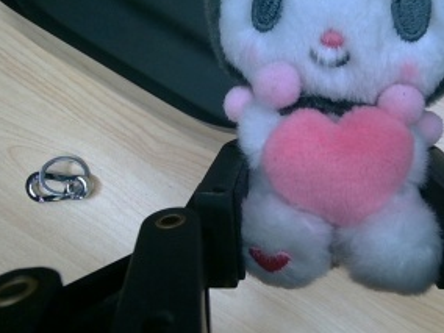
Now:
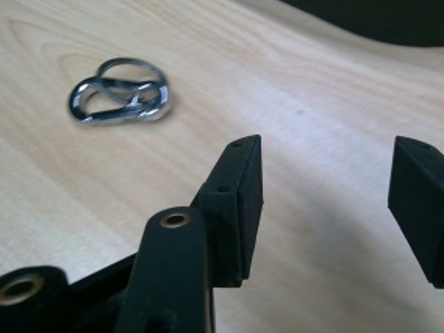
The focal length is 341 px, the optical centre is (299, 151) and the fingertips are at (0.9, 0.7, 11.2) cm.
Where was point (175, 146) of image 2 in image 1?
[102, 212]
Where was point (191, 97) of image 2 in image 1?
[104, 178]
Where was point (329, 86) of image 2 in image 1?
[188, 167]
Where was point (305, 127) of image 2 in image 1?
[175, 196]
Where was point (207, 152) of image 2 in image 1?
[122, 216]
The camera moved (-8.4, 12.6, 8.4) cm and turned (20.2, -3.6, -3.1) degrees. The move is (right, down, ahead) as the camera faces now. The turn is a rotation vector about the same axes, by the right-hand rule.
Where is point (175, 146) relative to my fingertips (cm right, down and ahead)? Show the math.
Match in image 1: (102, 212)
Lens distortion: small
Corrected for the turn = (102, 212) rotated by (-20.2, 3.6, 3.1) degrees = (100, 333)
Parallax in y = 333 - 146 = 187 px
Pixels from centre = 333 - 151 = 182 px
Depth = (focal length * move down - pixels from centre * move ahead) / parallax = (341 * 12.6 - 182 * 8.4) / 187 = (4296.6 - 1528.8) / 187 = 2767.8 / 187 = 14.8 cm
Right of the camera = (x - centre x) * depth / focal length = (175 - 299) * 14.8 / 341 = -5.4 cm
Down from the camera = (y - centre y) * depth / focal length = (146 - 151) * 14.8 / 341 = -0.2 cm
Offset = (right, down, depth) - fingertips = (-5.4, -0.2, 14.8) - (0.9, 0.7, 11.2) = (-6.3, -0.9, 3.6) cm
Between the fingers? no
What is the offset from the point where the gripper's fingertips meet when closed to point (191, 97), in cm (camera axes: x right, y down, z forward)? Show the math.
Match in image 1: (104, 178)
Lens distortion: small
Corrected for the turn = (104, 178) rotated by (-20.2, 3.6, 3.1) degrees = (111, 293)
Parallax in y = 293 - 97 = 196 px
Pixels from centre = 293 - 151 = 142 px
Depth = (focal length * move down - pixels from centre * move ahead) / parallax = (341 * 12.6 - 142 * 8.4) / 196 = (4296.6 - 1192.8) / 196 = 3103.8 / 196 = 15.8 cm
Right of the camera = (x - centre x) * depth / focal length = (191 - 299) * 15.8 / 341 = -5.0 cm
Down from the camera = (y - centre y) * depth / focal length = (97 - 151) * 15.8 / 341 = -2.5 cm
Offset = (right, down, depth) - fingertips = (-5.0, -2.5, 15.8) - (0.9, 0.7, 11.2) = (-5.9, -3.2, 4.6) cm
Between the fingers? no
